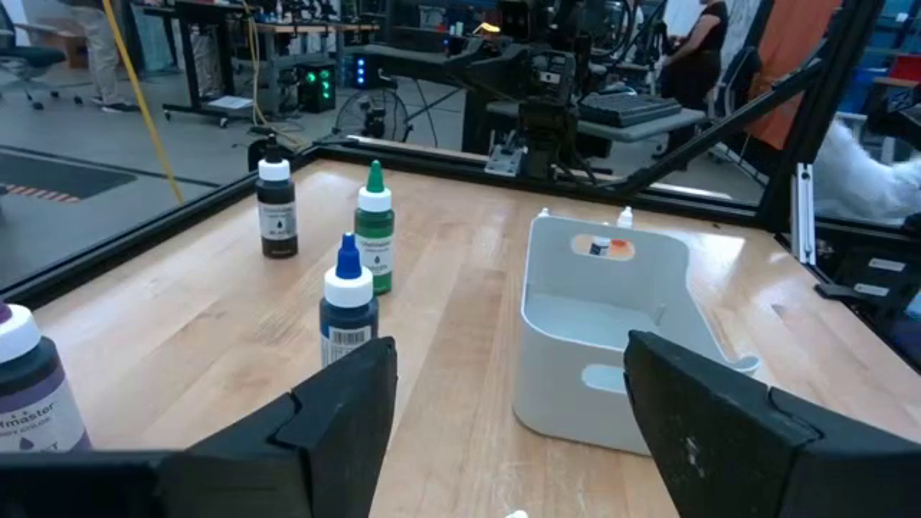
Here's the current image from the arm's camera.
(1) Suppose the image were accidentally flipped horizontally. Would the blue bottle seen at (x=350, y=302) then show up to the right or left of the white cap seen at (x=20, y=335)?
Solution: left
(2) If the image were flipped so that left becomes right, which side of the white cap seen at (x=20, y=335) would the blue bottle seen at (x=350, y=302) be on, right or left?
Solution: left
